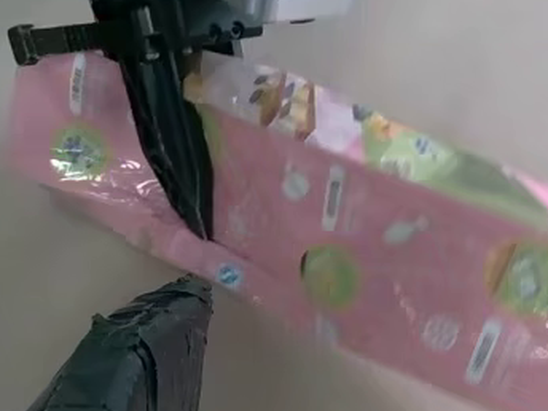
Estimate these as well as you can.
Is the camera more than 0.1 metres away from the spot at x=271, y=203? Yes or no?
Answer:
yes
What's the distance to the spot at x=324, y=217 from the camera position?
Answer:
roughly 0.200 metres
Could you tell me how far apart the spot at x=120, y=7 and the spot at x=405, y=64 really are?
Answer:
roughly 0.163 metres
